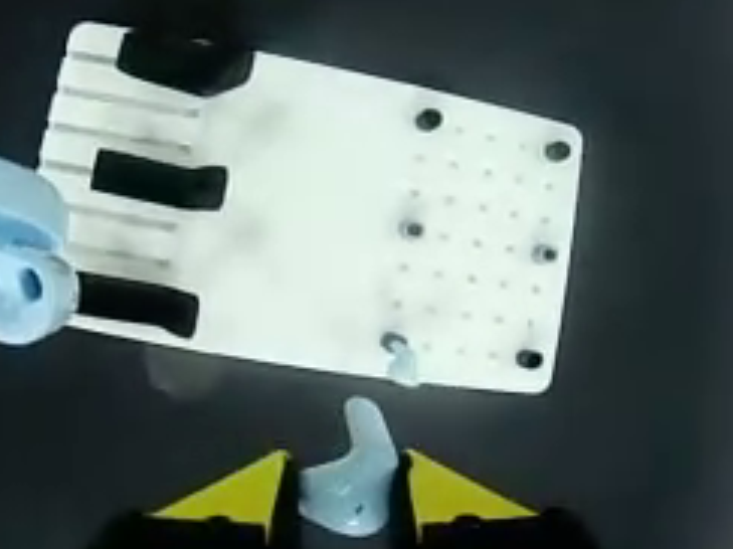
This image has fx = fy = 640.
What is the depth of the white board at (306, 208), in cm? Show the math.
True size ~ 15.6 cm
Edges: (279, 362), (331, 68)
Size in pixels = sqrt((331 - 279)**2 + (362 - 68)**2) = 299 px
Depth = focal length * true size / size in pixels = 640 * 15.6 / 299 = 33.4 cm
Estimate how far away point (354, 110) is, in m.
0.335
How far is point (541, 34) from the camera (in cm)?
37.0
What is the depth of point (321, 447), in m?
0.327
